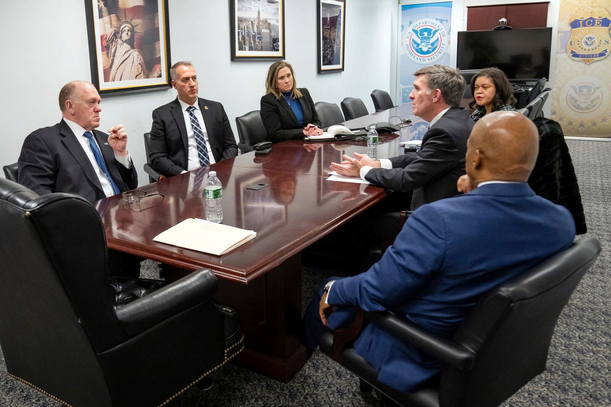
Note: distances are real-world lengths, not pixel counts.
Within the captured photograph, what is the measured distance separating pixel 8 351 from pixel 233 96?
4019 mm

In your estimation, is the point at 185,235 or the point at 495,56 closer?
the point at 185,235

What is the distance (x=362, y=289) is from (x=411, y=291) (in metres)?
0.17

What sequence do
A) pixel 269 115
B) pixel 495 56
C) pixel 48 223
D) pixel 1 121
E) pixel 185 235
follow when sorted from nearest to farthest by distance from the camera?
1. pixel 48 223
2. pixel 185 235
3. pixel 1 121
4. pixel 269 115
5. pixel 495 56

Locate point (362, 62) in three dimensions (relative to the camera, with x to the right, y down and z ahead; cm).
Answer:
(94, -231, 820)

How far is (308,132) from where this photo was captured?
13.4 ft

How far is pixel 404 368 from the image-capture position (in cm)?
150

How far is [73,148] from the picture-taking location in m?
2.62

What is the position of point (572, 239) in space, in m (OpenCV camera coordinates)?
(0.76, 0.10, 1.42)

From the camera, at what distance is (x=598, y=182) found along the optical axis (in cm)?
548

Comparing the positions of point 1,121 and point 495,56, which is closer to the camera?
point 1,121

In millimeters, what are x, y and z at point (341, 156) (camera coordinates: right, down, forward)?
(236, -301, 3232)

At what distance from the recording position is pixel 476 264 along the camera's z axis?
1.31 m

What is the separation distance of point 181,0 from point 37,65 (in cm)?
157

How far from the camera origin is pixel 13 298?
1.54 meters

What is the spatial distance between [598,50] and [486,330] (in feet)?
27.6

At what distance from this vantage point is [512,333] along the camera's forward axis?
50.5 inches

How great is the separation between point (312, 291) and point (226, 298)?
836 mm

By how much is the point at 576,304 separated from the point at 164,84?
361 cm

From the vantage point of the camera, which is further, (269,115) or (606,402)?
(269,115)

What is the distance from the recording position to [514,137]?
1.31 m

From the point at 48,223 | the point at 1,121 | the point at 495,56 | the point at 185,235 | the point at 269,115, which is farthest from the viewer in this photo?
the point at 495,56

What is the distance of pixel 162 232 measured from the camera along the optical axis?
1.93m
